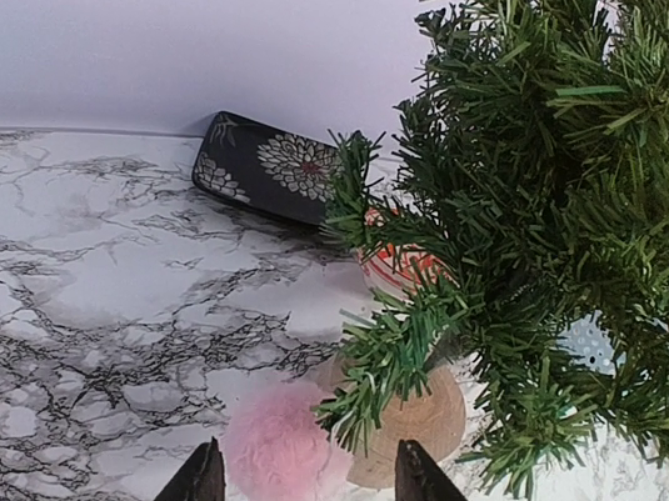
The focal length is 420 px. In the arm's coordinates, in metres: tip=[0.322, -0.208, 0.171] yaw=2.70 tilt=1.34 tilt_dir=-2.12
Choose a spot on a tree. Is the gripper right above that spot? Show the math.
Tree: pixel (545, 153)
Going straight down, the gripper lands: below the image
Error right in the image ≈ 0.069 m
Error up in the image ≈ 0.089 m
Image right, in the arm's axes = (cos(yaw), sin(yaw)) = (cos(2.70), sin(2.70)) = (-0.904, 0.427)
Image up, in the arm's axes = (-sin(yaw), cos(yaw)) = (-0.427, -0.904)
Move = error right × image right + error up × image up = 0.069 × (-0.904, 0.427) + 0.089 × (-0.427, -0.904) = (-0.100, -0.051) m
Target = tip + move = (0.322, -0.208) + (-0.100, -0.051) = (0.222, -0.259) m
Length of the move = √((-0.100)² + (-0.051)²) = 0.112 m
Lined up (within 0.02 m)? 0.112 ≥ 0.02, so no
